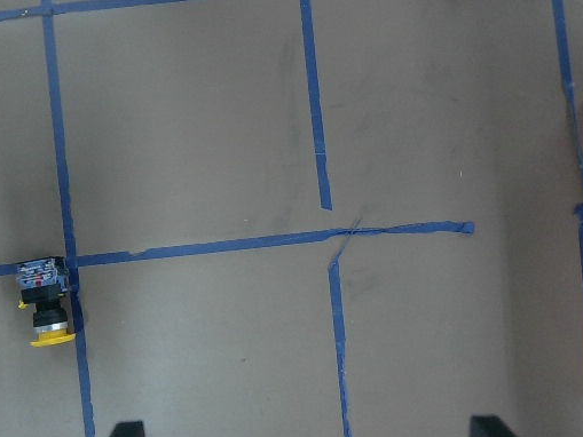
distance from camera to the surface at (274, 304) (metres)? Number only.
0.496

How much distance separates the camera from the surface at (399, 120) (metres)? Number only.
0.507

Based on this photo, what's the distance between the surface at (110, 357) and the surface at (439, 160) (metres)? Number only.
0.359

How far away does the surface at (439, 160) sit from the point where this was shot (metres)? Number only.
0.508

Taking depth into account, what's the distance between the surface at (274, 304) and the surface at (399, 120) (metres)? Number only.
0.208

